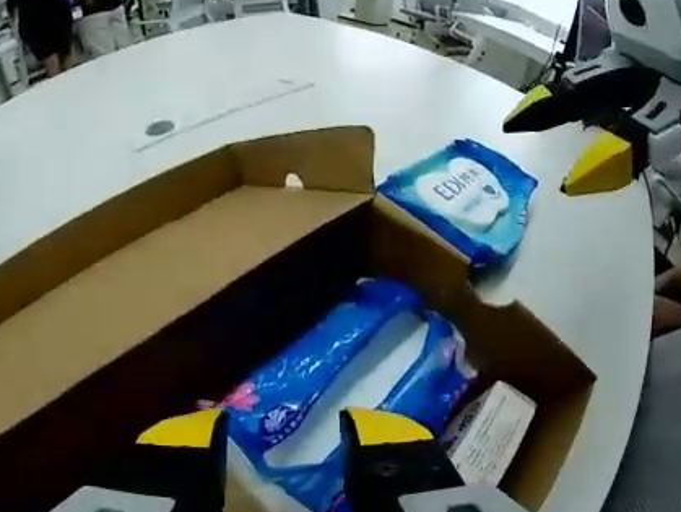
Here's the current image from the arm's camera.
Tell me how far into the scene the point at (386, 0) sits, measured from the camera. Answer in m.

3.821

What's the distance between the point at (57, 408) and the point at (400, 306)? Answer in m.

0.164

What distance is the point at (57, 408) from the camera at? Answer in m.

0.090

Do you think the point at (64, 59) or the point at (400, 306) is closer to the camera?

point at (400, 306)

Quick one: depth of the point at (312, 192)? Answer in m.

0.214

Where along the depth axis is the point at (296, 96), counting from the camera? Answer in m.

0.454

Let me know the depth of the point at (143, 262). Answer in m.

0.186

